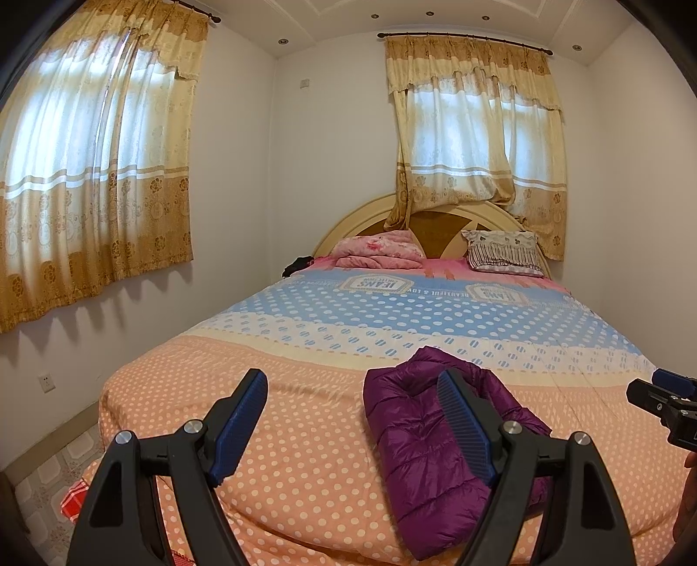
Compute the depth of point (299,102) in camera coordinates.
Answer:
Point (299,102) sits about 1.946m away.
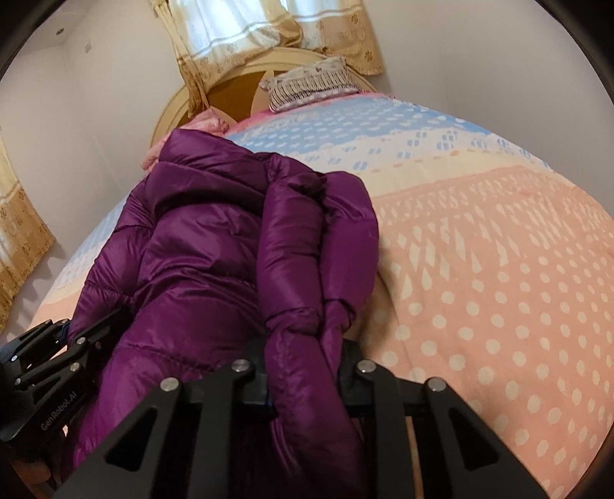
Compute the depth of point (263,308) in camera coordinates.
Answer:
Point (263,308) sits about 0.097m away.
